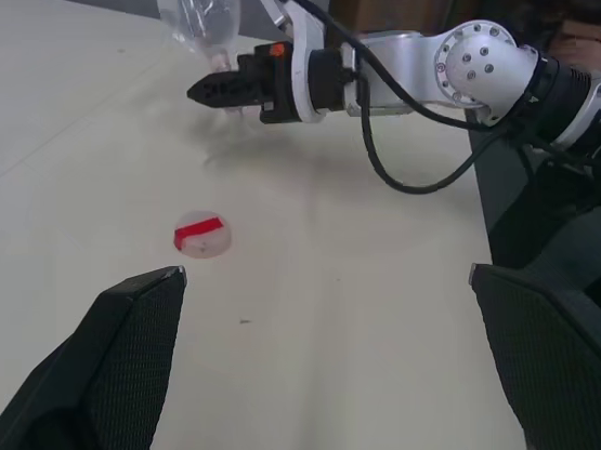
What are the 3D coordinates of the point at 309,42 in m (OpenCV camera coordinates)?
(0.006, -0.131, 0.307)

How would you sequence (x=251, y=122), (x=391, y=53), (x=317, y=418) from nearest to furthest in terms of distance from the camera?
(x=317, y=418) < (x=391, y=53) < (x=251, y=122)

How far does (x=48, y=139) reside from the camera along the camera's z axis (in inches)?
14.74

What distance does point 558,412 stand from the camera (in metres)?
0.07

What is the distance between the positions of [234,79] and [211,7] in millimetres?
54

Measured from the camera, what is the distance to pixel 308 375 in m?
0.23

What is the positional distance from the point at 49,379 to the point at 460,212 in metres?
0.36

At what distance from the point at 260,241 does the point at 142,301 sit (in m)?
0.23

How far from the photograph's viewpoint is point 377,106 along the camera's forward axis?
1.063 ft

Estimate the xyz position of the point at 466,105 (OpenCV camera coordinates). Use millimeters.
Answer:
(122, -88, 315)

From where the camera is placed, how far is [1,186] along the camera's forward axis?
0.32m

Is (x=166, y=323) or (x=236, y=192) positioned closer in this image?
(x=166, y=323)

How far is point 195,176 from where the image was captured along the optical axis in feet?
1.17

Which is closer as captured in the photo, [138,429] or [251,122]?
[138,429]

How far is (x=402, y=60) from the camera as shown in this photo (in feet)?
1.01

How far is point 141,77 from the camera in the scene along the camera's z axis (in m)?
0.49

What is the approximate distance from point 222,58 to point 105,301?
320 mm

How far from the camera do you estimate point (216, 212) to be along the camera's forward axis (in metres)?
0.32

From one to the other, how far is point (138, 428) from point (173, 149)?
340 mm

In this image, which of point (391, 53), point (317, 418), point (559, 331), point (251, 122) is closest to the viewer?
point (559, 331)

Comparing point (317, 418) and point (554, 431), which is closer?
point (554, 431)

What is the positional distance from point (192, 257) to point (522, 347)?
0.782 ft

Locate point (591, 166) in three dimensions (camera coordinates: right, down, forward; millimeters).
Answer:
(214, -43, 311)
